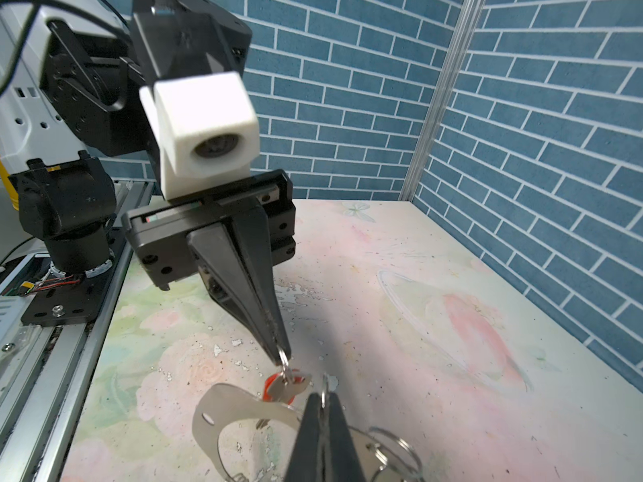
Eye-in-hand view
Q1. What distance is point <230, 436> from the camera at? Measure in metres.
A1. Looks like 0.259 m.

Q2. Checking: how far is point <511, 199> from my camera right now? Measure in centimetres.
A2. 61.7 cm from the camera.

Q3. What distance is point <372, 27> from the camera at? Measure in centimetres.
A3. Roughly 65.1 cm from the viewpoint.

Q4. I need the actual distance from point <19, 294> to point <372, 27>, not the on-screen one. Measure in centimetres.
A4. Estimated: 79.6 cm.

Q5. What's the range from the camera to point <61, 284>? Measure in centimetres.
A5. 35.1 cm or so.

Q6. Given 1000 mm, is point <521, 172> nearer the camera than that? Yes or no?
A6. Yes.

